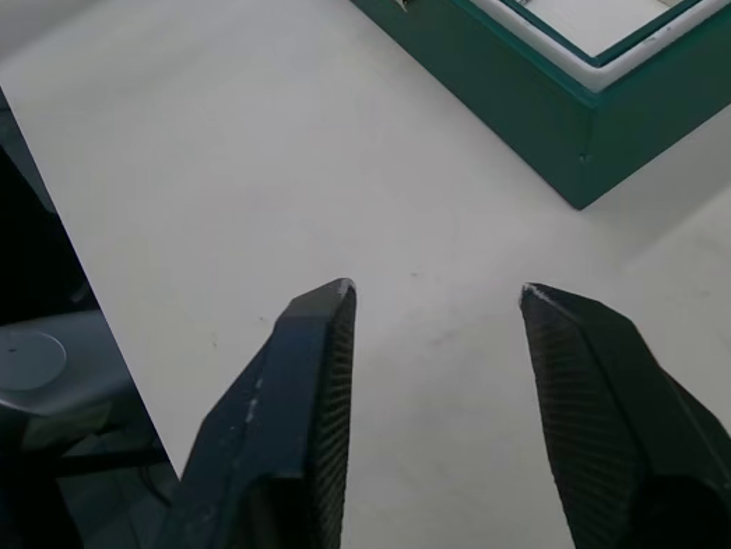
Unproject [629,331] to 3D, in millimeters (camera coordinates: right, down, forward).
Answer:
(36, 8, 73)

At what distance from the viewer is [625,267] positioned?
6.96 inches

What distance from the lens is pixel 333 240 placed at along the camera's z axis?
213 millimetres

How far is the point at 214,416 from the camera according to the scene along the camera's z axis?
67 mm

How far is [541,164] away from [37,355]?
368mm

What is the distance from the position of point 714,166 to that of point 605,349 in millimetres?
156

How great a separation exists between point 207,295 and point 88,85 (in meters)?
0.165

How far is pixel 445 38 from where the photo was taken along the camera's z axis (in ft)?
0.681

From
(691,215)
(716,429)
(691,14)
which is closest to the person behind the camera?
(716,429)

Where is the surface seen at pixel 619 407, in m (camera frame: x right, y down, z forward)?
(0.029, 0.015, 0.062)

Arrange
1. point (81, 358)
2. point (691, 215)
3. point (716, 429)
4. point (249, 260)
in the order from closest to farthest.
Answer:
point (716, 429)
point (691, 215)
point (249, 260)
point (81, 358)

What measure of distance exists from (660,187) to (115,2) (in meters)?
0.326

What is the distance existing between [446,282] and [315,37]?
0.150 m

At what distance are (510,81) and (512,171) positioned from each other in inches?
1.41

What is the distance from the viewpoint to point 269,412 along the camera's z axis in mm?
64

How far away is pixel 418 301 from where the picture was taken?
0.190 m

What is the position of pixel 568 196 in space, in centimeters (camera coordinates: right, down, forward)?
(7.2, -2.8, 19.0)

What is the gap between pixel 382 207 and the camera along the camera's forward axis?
8.40 inches

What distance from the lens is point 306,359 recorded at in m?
0.070

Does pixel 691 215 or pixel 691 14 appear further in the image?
pixel 691 215

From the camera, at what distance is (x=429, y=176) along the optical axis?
0.701ft

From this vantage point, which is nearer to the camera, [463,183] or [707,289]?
[707,289]
